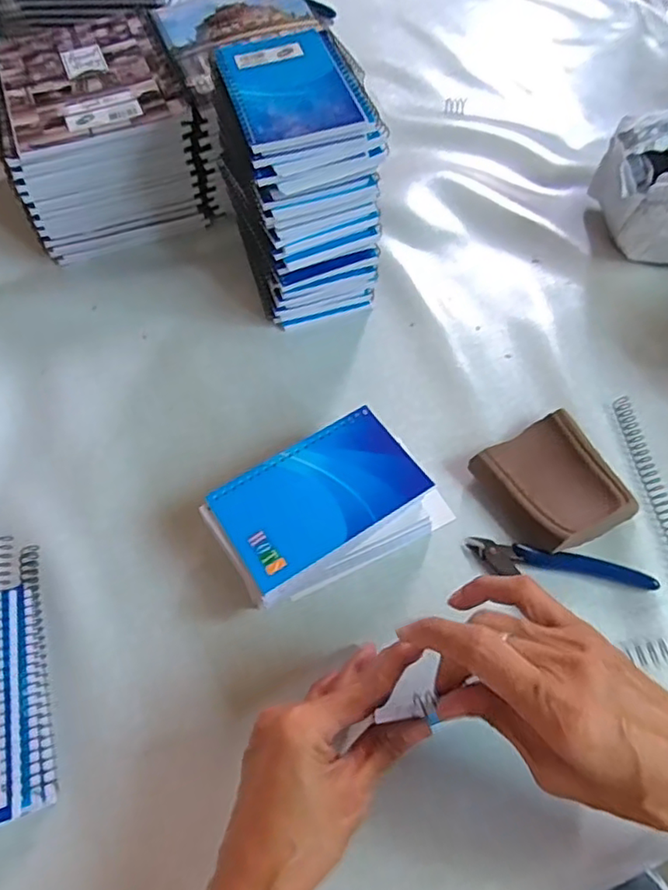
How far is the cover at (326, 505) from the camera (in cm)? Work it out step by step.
Edges: (232, 561), (413, 459)
Real size ≈ 13.7 cm
Size in pixels = √((413 - 232)² + (561 - 459)²) = 208 px
Focal length ≈ 610 px
Distance from the camera = focal length × real size / size in pixels = 610 × 13.7 / 208 = 40.2 cm
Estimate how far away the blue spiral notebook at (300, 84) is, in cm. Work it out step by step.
Edges: (214, 52), (368, 123)
Real size ≈ 12.2 cm
Size in pixels = √((368 - 214)² + (123 - 52)²) = 170 px
Distance from the camera = focal length × real size / size in pixels = 610 × 12.2 / 170 = 43.8 cm
